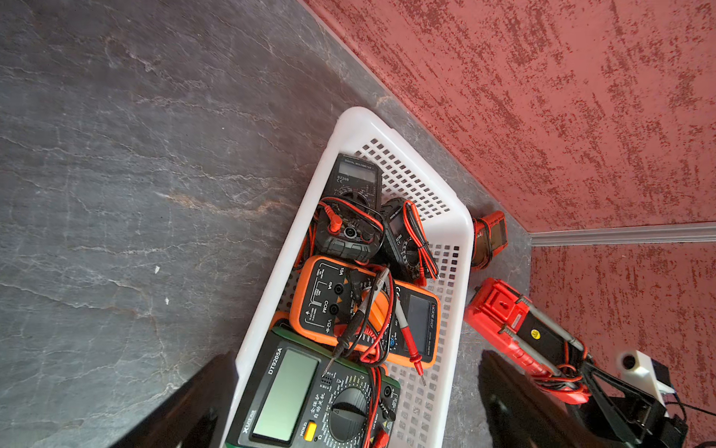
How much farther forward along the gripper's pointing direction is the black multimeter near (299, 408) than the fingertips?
7 cm

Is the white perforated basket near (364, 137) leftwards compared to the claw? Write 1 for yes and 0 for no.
0

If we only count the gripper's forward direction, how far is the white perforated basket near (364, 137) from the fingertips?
24 cm

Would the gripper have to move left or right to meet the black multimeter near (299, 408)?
left

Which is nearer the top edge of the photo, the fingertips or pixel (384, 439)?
the fingertips

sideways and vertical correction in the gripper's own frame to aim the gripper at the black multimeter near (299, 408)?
left: 5 cm / down: 15 cm

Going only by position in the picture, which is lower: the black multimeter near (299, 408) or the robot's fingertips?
the black multimeter near (299, 408)

